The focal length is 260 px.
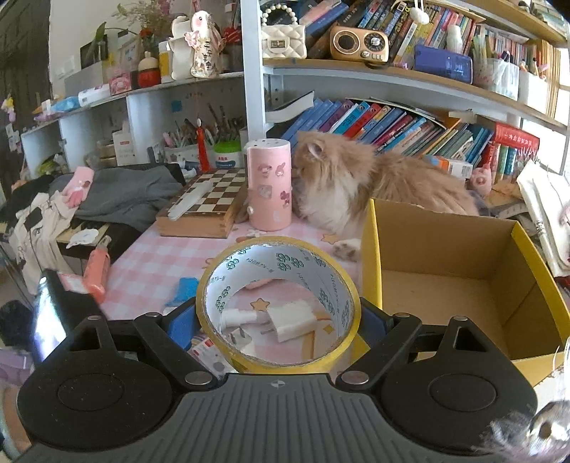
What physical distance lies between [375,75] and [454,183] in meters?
0.35

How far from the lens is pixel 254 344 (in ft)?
0.90

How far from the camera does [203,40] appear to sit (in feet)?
1.56

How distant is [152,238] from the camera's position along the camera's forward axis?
1.644 feet

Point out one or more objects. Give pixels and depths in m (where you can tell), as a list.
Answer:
- wooden chessboard box (206, 203): 0.514 m
- orange tube (96, 270): 0.354 m
- pink cylinder (270, 185): 0.459 m
- yellow tape roll (341, 281): 0.128 m
- fluffy cat (356, 177): 0.466 m
- yellow cardboard box (370, 256)

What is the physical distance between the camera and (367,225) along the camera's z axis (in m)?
0.30

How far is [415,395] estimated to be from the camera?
0.151 feet

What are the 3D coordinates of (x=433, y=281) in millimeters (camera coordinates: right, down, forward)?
(236, 67, 345)

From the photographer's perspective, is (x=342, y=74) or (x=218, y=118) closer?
(x=342, y=74)

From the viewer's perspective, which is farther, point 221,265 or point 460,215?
point 460,215

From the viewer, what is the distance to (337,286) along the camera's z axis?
0.431 ft

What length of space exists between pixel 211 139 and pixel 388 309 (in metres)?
0.72

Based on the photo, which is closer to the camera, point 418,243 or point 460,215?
point 460,215

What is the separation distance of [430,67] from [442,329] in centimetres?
63.5

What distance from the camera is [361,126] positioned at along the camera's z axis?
608 mm

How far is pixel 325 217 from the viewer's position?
1.635 ft

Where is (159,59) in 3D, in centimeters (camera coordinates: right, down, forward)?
(-32.9, -50.1, 57.5)

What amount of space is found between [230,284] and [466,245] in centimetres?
34.2
